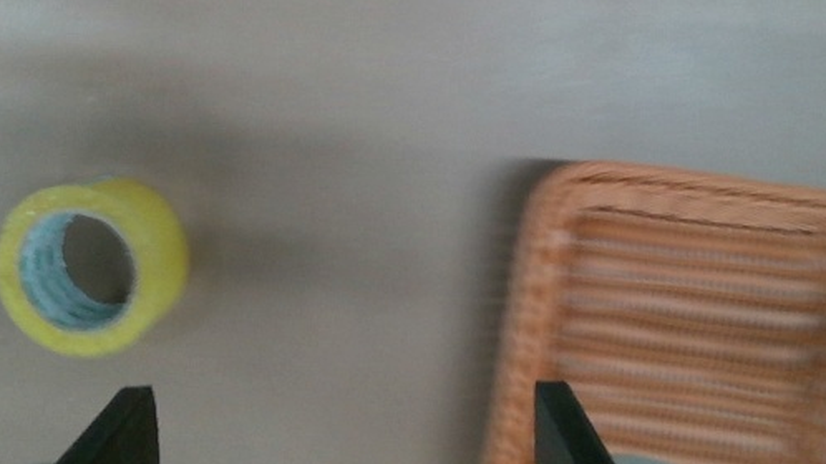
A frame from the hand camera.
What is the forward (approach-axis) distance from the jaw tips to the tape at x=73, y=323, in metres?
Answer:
0.215 metres.
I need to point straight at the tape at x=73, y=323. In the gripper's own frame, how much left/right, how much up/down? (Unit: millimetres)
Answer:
176 millimetres to the left / 63 millimetres down.
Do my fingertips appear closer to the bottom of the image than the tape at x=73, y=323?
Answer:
Yes.
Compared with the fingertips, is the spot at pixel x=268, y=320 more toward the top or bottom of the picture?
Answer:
Top.
